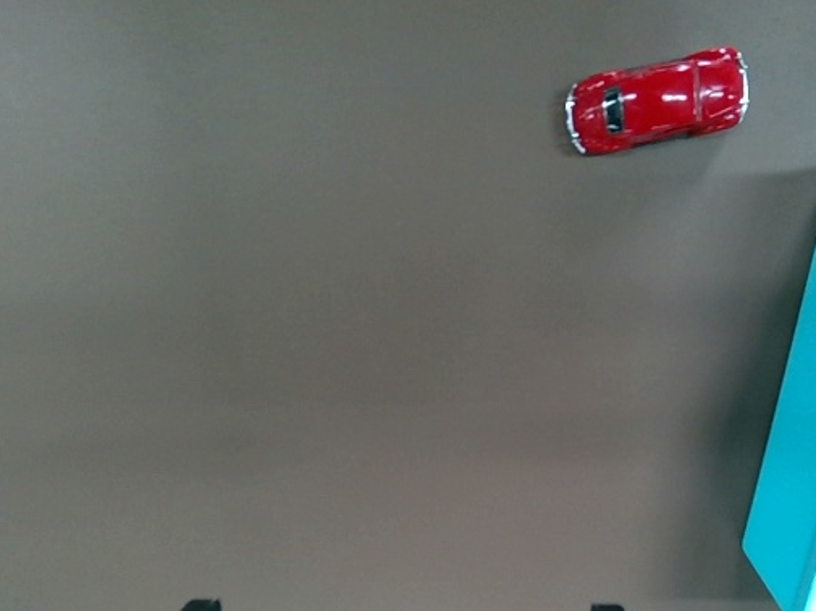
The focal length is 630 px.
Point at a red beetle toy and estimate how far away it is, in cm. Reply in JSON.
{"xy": [656, 99], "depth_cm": 36.5}
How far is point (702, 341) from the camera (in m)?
0.45
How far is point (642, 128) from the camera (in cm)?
37.2
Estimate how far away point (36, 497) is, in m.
0.46
